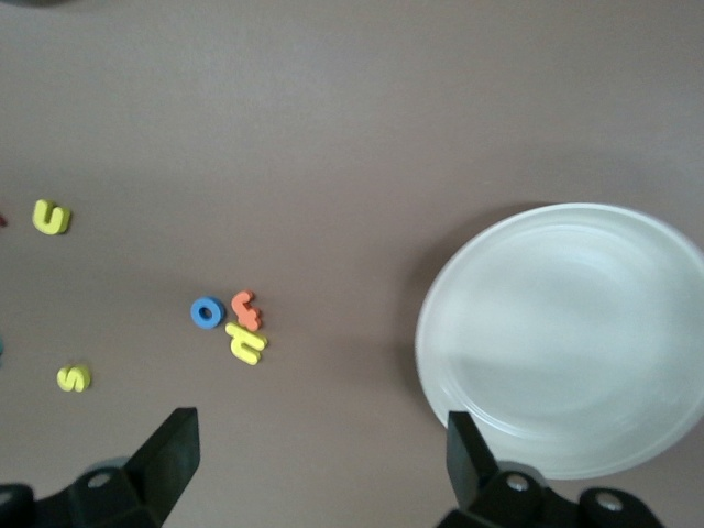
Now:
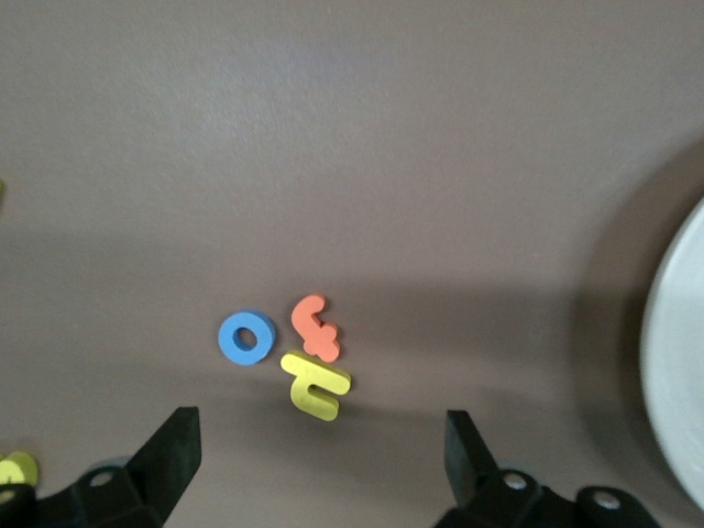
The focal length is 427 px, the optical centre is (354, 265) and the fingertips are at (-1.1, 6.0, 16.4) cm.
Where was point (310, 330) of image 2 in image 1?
[242, 312]
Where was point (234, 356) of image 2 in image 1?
[199, 323]
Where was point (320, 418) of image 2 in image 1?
[247, 363]
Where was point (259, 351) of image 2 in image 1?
[213, 321]
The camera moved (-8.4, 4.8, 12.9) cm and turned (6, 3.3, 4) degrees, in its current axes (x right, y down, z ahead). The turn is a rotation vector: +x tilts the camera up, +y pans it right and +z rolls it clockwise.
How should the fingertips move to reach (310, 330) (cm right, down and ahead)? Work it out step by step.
In image 1: (242, 312)
Lens distortion: small
Without the rotation = (242, 312) rotated by (-6, -3.3, -4) degrees = (218, 368)
Disparity in x = 218 - 310 = -92 px
Pixels from centre = 218 - 354 = -136 px
Depth = (focal length * move right - pixels from centre * move ahead) / disparity = (427 * (-8.4) - (-136) * 12.9) / (-92) = (-3586.8 - (-1754.4)) / (-92) = -1832.4 / (-92) = 19.9 cm
Right of the camera = (x - centre x) * depth / focal length = (310 - 354) * 19.9 / 427 = -2.1 cm
Down from the camera = (y - centre y) * depth / focal length = (330 - 265) * 19.9 / 427 = 3.0 cm
Offset = (right, down, depth) - fingertips = (-2.1, 3.0, 19.9) - (-1.1, 6.0, 16.4) = (-1.0, -3.0, 3.5) cm
Is that point where the fingertips would close? no
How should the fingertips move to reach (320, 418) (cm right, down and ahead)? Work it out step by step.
In image 1: (247, 363)
Lens distortion: small
Without the rotation = (247, 363) rotated by (-6, -3.3, -4) degrees = (226, 422)
Disparity in x = 226 - 320 = -94 px
Pixels from centre = 226 - 354 = -128 px
Depth = (focal length * move right - pixels from centre * move ahead) / disparity = (427 * (-8.4) - (-128) * 12.9) / (-94) = (-3586.8 - (-1651.2)) / (-94) = -1935.6 / (-94) = 20.6 cm
Right of the camera = (x - centre x) * depth / focal length = (320 - 354) * 20.6 / 427 = -1.6 cm
Down from the camera = (y - centre y) * depth / focal length = (418 - 265) * 20.6 / 427 = 7.4 cm
Offset = (right, down, depth) - fingertips = (-1.6, 7.4, 20.6) - (-1.1, 6.0, 16.4) = (-0.5, 1.4, 4.2) cm
Is that point where the fingertips would close? no
